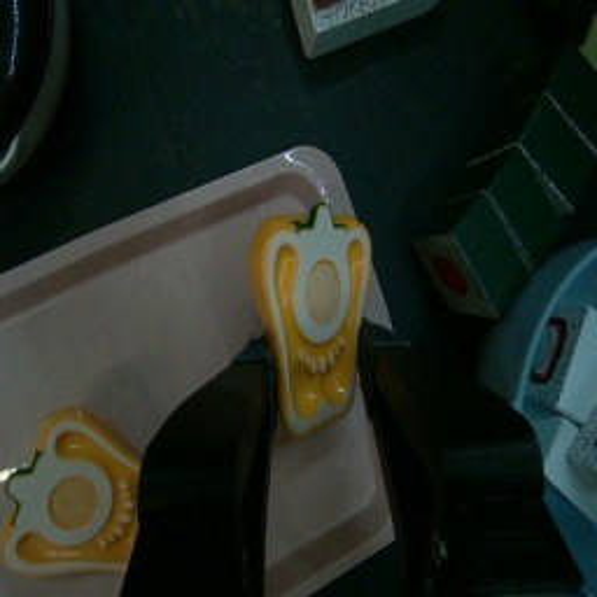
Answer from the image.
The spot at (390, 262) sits 20 cm from the camera.
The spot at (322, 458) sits 19 cm from the camera.
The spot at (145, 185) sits 17 cm from the camera.
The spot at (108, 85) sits 17 cm from the camera.
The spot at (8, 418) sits 16 cm from the camera.
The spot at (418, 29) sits 20 cm from the camera.
